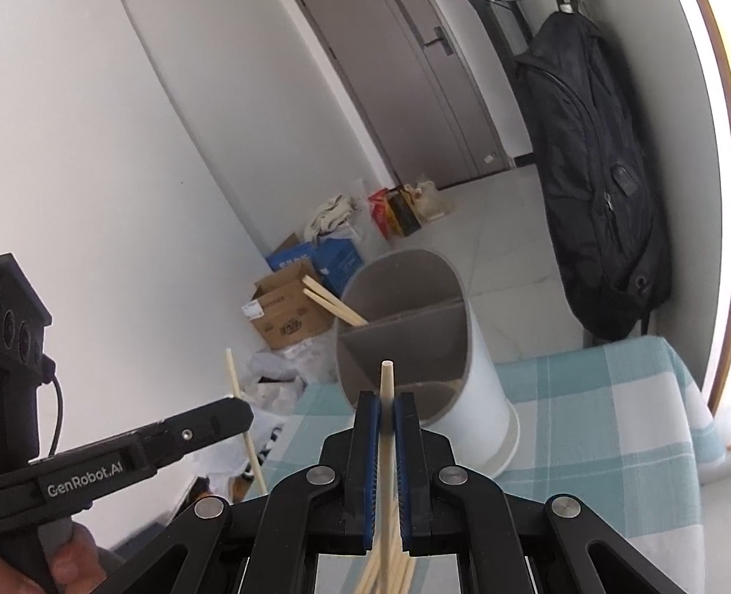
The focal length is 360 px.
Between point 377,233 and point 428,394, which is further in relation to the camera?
point 377,233

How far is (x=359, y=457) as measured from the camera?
82 millimetres

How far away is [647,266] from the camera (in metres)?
0.351

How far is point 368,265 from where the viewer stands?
29.1cm

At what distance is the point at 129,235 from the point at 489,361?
1152 mm

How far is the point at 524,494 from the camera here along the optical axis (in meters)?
0.234

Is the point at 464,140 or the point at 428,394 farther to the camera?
the point at 464,140

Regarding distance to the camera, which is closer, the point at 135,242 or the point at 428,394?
the point at 428,394

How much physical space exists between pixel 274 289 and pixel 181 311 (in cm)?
36.6

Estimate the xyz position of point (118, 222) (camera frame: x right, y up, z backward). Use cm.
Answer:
(-79.0, 24.1, -95.2)

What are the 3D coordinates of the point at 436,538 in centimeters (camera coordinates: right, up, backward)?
(1.4, -4.8, -6.0)

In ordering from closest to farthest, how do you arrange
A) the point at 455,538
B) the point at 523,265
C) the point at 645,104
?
the point at 455,538, the point at 645,104, the point at 523,265

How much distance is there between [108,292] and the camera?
90.2 centimetres

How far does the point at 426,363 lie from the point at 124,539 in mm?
1104

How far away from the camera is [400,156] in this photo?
2.495 m

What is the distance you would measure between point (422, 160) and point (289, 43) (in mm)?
1256

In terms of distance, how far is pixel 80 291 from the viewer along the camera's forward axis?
2.689 ft

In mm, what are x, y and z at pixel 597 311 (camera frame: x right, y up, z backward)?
(329, -19, -442)

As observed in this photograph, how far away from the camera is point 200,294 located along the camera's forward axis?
118.8 centimetres

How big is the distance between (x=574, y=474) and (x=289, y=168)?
5.959 ft

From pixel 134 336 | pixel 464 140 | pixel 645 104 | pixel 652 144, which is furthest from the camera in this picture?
pixel 464 140

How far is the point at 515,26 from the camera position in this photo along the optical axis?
96.5 cm

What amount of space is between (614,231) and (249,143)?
158.7 cm
